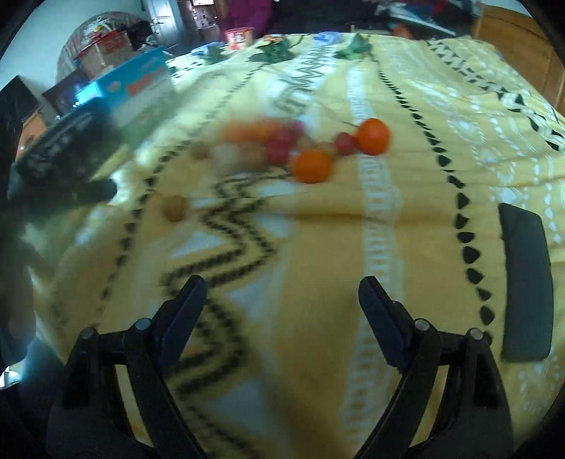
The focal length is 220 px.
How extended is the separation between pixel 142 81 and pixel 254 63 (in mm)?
342

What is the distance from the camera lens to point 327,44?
648mm

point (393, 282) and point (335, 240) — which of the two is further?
point (335, 240)

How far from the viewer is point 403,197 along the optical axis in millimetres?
155

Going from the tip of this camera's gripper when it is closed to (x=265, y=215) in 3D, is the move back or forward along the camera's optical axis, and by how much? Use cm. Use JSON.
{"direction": "forward", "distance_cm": 4.8}

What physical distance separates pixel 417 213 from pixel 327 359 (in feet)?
0.433

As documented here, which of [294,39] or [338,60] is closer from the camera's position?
[338,60]

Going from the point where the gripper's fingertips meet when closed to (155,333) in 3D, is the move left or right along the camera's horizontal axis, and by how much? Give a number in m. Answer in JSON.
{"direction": "left", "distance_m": 0.047}

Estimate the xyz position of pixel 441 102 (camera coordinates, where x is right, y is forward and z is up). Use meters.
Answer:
(0.310, 0.276, 0.234)

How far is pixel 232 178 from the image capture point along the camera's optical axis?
0.686 ft

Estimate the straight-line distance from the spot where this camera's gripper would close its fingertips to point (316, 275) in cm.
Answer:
2.4

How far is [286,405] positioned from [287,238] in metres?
0.114

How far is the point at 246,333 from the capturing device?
0.356 feet

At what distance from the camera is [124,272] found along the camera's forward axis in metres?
0.157

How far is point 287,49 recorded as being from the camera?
1.564 ft

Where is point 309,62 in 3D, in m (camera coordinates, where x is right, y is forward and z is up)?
(0.081, 0.457, 0.432)

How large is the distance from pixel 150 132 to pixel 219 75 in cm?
24.3

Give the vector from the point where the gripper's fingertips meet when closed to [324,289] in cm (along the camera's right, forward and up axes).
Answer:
(2.6, -0.2, -0.3)

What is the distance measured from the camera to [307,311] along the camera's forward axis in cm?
11.7

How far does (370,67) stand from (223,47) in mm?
820

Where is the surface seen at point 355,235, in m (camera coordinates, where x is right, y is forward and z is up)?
(0.056, 0.153, -0.008)

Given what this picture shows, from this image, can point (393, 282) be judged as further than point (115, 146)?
No

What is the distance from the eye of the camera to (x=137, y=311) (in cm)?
12.2

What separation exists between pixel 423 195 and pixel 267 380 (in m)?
0.181

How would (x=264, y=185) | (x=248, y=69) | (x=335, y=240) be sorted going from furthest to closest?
(x=248, y=69) > (x=264, y=185) > (x=335, y=240)

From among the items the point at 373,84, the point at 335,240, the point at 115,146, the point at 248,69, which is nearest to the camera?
the point at 335,240

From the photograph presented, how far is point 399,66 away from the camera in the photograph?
0.423 m
